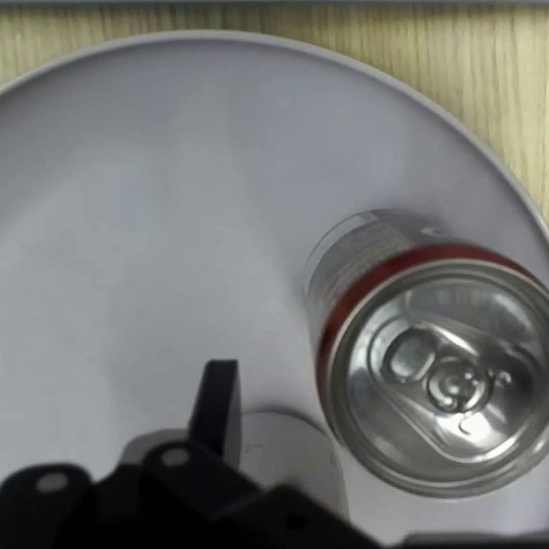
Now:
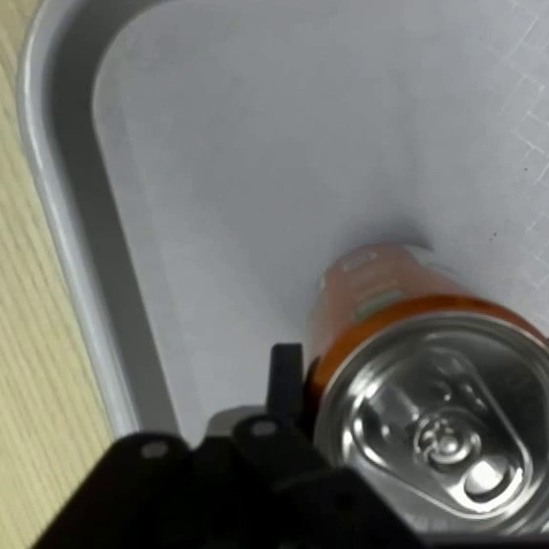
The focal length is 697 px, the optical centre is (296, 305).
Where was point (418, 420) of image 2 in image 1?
moved
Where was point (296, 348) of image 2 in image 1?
moved
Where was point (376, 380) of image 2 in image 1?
moved
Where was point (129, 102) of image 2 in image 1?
out of view
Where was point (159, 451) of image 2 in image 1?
on the gripper
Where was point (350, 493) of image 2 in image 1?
on the gripper
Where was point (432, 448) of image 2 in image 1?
moved
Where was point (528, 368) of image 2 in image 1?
moved
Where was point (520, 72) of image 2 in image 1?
out of view
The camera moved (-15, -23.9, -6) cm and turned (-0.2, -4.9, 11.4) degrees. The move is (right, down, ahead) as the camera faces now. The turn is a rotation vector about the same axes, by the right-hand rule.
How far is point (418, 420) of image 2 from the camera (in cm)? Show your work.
In image 1: it moved, so can't triangulate
Estimated depth ≈ 14.5 cm
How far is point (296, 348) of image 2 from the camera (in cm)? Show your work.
In image 1: it moved, so can't triangulate
Estimated depth ≈ 16.6 cm
